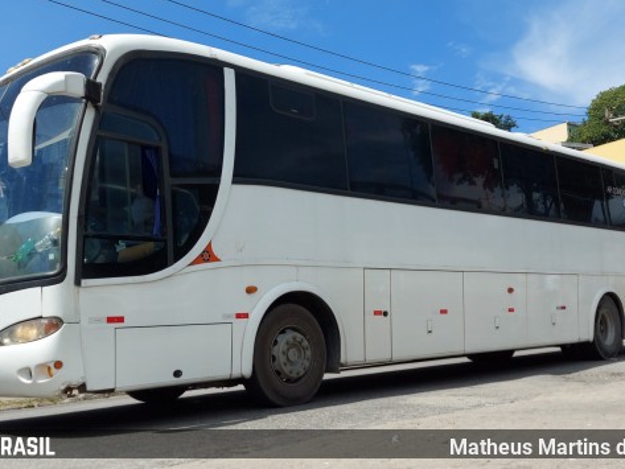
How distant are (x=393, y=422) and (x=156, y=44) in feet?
13.4

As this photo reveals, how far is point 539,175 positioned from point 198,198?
7.20 m

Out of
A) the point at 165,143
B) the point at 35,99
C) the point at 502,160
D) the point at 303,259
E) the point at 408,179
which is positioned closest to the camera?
the point at 35,99

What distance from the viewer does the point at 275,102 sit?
8303 mm

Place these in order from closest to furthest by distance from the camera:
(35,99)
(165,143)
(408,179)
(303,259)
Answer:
(35,99) < (165,143) < (303,259) < (408,179)

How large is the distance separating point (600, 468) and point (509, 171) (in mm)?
7404

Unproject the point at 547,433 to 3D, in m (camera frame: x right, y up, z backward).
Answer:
(1.84, -1.57, -6.18)

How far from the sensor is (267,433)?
20.9 ft

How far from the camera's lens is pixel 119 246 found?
659 cm

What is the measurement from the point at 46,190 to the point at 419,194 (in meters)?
5.11

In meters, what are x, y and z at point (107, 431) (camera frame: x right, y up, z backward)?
(-1.84, -1.77, -6.88)

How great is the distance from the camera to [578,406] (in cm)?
775

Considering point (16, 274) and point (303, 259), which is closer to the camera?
point (16, 274)

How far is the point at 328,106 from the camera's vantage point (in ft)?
29.3

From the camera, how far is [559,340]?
1263 centimetres

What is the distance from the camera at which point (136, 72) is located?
6943mm

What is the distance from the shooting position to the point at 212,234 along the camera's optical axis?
287 inches

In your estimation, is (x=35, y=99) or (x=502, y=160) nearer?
(x=35, y=99)

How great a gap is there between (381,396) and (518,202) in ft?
14.7

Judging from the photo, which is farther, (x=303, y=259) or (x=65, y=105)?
(x=303, y=259)

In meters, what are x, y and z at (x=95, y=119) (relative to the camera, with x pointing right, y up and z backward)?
(-1.85, 0.98, -6.54)

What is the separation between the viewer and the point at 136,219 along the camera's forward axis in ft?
22.1

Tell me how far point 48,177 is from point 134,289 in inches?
47.2
